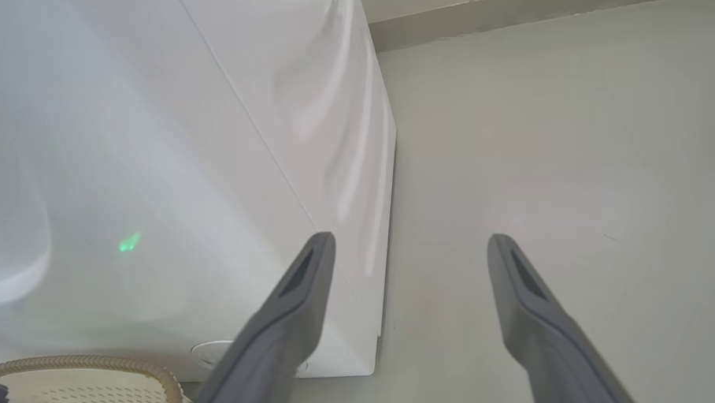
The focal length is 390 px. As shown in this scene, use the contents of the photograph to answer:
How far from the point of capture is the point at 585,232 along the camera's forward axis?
474mm

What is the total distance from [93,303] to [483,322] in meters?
0.378

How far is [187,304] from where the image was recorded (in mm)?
310

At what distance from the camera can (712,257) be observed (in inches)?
15.66

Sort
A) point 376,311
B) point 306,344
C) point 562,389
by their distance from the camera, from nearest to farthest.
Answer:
point 562,389, point 306,344, point 376,311

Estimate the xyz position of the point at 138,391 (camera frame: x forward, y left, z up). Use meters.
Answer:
(0.393, 0.216, -0.188)

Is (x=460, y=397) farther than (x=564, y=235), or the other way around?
(x=564, y=235)

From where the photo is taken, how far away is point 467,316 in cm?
44.8

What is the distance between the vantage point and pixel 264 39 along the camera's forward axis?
0.274 meters

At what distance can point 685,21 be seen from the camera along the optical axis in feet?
2.387

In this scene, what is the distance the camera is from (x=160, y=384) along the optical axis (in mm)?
357

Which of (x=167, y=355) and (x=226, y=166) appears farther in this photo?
(x=167, y=355)

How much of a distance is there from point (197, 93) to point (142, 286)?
16.7 cm

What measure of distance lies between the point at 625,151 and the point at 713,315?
274 mm

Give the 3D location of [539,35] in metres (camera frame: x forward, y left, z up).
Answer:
(0.849, -0.412, 0.380)

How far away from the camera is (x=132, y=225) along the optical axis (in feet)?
0.791

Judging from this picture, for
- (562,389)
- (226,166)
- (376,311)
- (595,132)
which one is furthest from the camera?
(595,132)

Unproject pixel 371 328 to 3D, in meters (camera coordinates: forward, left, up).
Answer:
(0.421, -0.014, -0.139)

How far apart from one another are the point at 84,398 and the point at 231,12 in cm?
44.7

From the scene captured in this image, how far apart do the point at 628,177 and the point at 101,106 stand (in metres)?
0.597

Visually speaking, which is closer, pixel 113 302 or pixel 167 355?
pixel 113 302

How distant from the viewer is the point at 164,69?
18.2 centimetres

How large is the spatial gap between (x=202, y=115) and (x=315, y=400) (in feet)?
1.169
